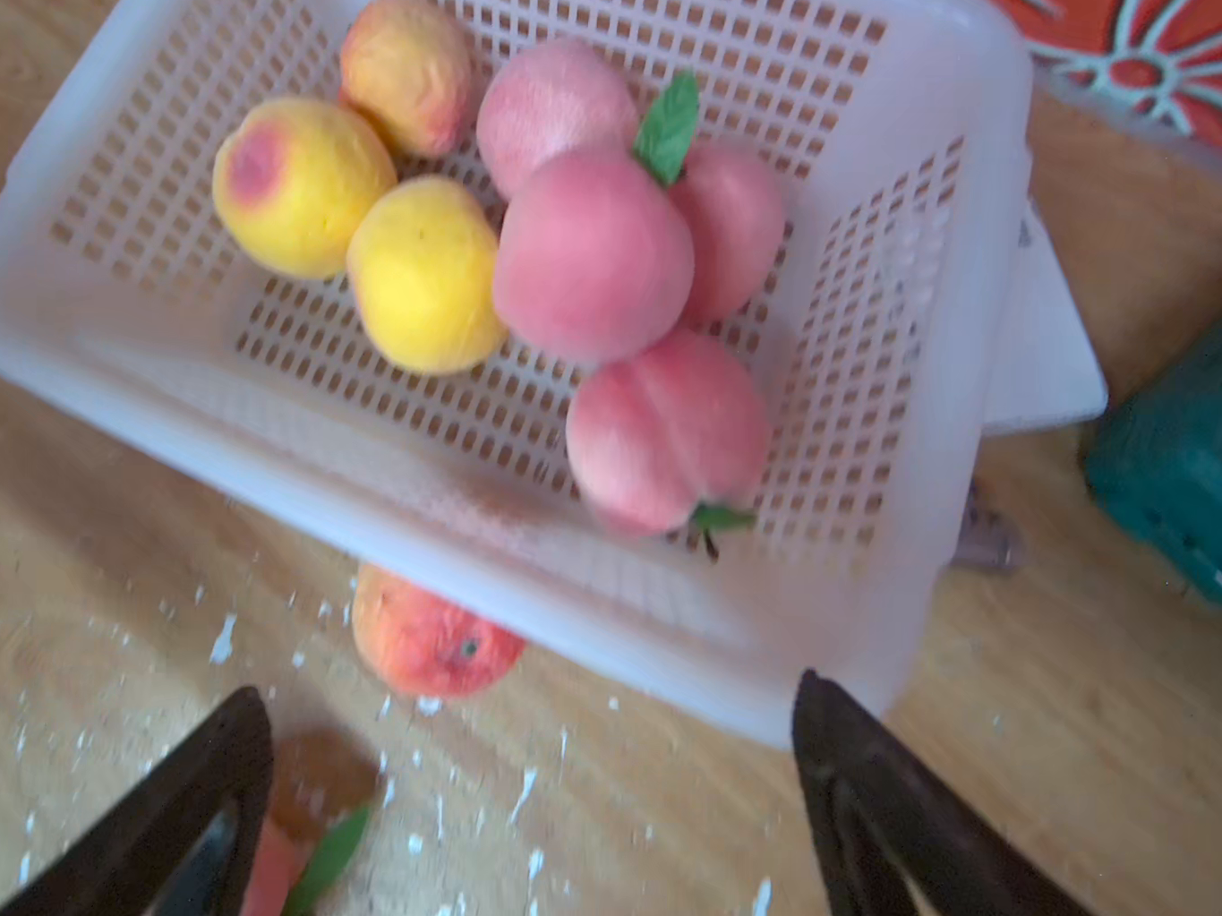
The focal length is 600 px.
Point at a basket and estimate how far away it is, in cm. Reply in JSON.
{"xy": [853, 63], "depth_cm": 26.2}
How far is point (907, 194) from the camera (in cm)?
24.5
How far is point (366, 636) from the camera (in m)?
0.23
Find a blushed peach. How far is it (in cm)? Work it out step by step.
Location: (596, 257)
Edges: (512, 331), (665, 194)
Size in the image = sqrt((665 - 512)**2 + (331 - 194)**2) = 205 px
True size ~ 7.2 cm
Depth = focal length * true size / size in the image = 600 * 7.2 / 205 = 21.1 cm
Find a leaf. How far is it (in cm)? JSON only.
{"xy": [669, 126], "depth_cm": 20.6}
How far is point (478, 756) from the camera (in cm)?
26.4
